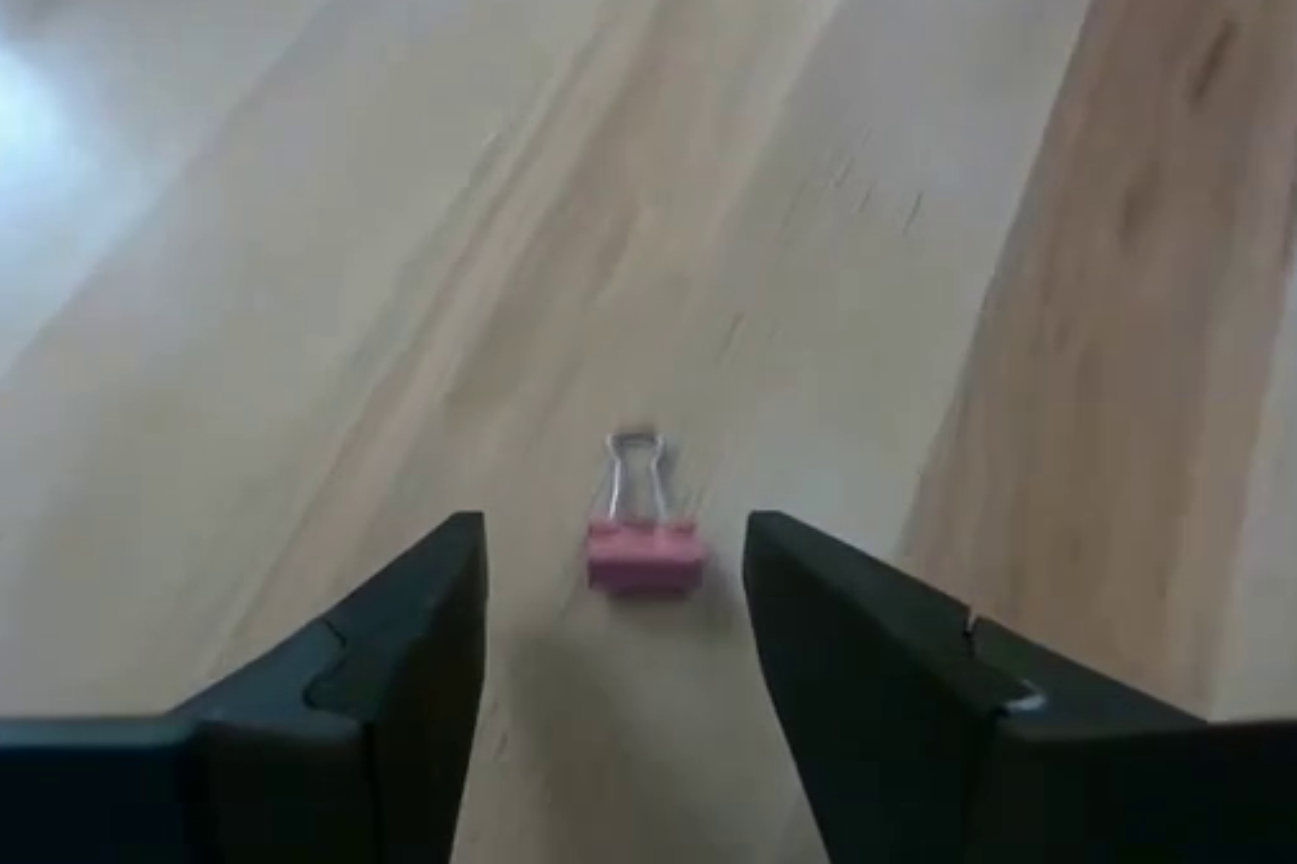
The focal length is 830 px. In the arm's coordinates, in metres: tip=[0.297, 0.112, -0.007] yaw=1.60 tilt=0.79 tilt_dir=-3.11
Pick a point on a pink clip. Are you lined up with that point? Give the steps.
Pink clip: pixel (642, 547)
Where the gripper would land if lowered vertically: (629, 570)
Error right in the image ≈ 0.001 m
Error up in the image ≈ 0.003 m
Image right, in the arm's axes = (cos(yaw), sin(yaw)) = (cos(1.60), sin(1.60)) = (-0.029, 1.000)
Image up, in the arm's axes = (-sin(yaw), cos(yaw)) = (-1.000, -0.029)
Move = error right · image right + error up · image up = 0.001 · (-0.029, 1.000) + 0.003 · (-1.000, -0.029) = (-0.003, 0.001) m
New position = tip + move = (0.297, 0.112) + (-0.003, 0.001) = (0.294, 0.113) m
Length of the move = √((-0.003)² + 0.001²) = 0.003 m
Lined up (within 0.02 m)? 0.003 < 0.02, so yes
